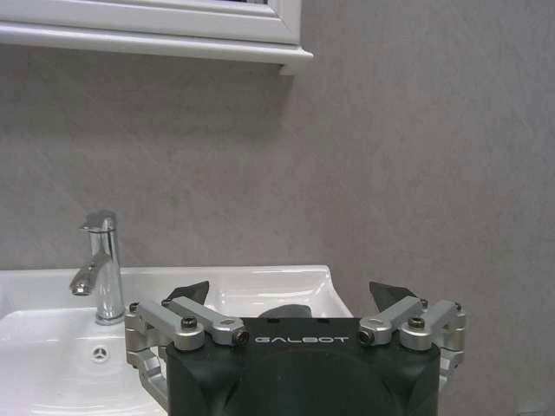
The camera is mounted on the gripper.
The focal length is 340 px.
Which is closer: the point at [481, 186], the point at [187, 126]? The point at [187, 126]
Which is closer: the point at [270, 68], the point at [437, 204]? The point at [270, 68]
Give me the direct distance from the point at [270, 68] to the point at [481, 186]. Give it in m. 0.501 m
